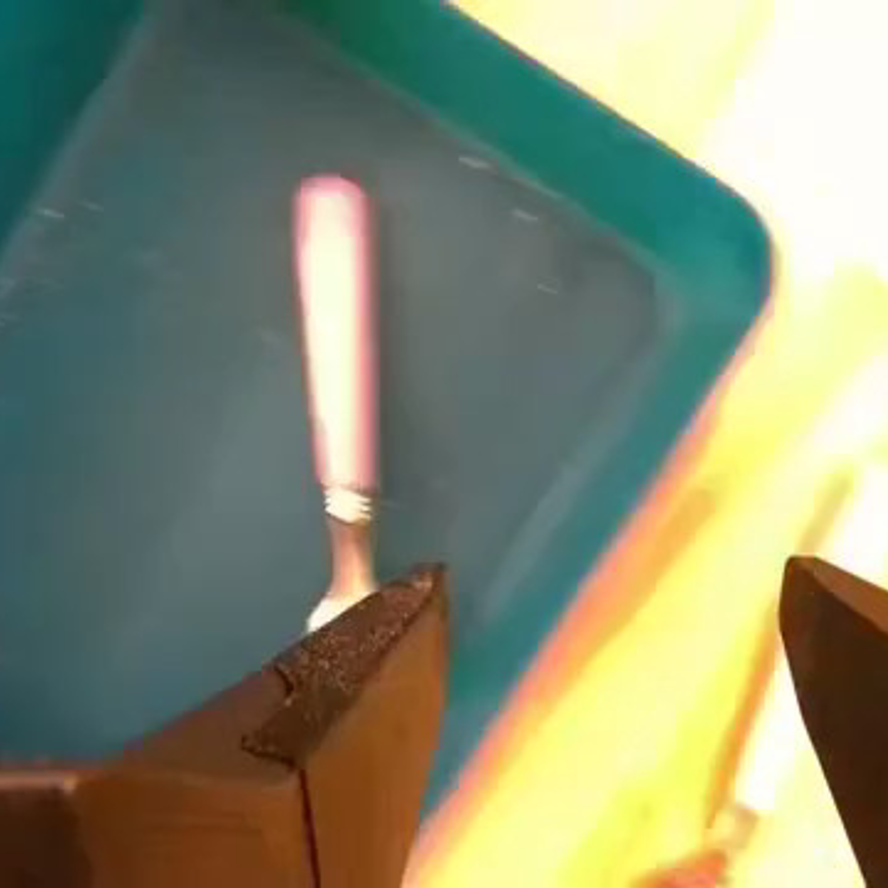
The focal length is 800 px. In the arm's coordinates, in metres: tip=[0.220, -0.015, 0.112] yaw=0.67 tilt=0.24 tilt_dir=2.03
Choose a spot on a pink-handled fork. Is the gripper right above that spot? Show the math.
Pink-handled fork: pixel (334, 346)
Going straight down, the gripper lands at: (559, 466)
Offset right in the image ≈ -0.063 m
Offset up in the image ≈ 0.035 m
Image right, in the arm's axes = (cos(yaw), sin(yaw)) = (cos(0.67), sin(0.67)) = (0.784, 0.621)
Image up, in the arm's axes = (-sin(yaw), cos(yaw)) = (-0.621, 0.784)
Move = offset right × image right + offset up × image up = -0.063 × (0.784, 0.621) + 0.035 × (-0.621, 0.784) = (-0.071, -0.012) m
New position = tip + move = (0.220, -0.015) + (-0.071, -0.012) = (0.149, -0.027) m
Distance to move = √((-0.071)² + (-0.012)²) = 0.072 m
Lined up (within 0.02 m)? 0.072 ≥ 0.02, so no
